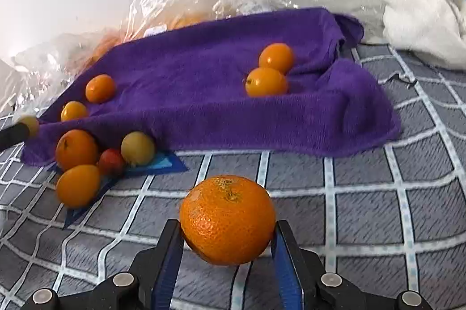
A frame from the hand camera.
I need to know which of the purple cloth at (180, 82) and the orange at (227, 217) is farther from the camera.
purple cloth
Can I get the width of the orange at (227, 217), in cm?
3.8
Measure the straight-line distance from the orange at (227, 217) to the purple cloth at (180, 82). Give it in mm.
227
